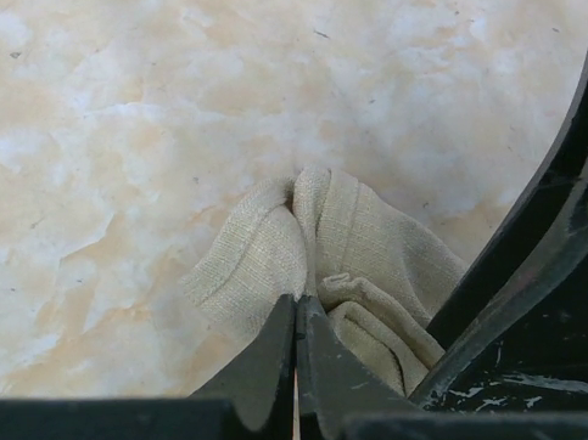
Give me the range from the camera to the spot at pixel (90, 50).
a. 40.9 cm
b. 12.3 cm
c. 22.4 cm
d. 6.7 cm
c
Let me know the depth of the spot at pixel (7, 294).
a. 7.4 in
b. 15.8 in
a
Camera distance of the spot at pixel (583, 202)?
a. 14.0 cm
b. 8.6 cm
b
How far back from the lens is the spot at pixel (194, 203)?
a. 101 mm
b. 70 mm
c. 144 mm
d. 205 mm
d
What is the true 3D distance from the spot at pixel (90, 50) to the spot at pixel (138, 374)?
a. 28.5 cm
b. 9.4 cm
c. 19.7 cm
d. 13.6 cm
d
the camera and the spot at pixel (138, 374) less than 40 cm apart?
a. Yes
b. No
a
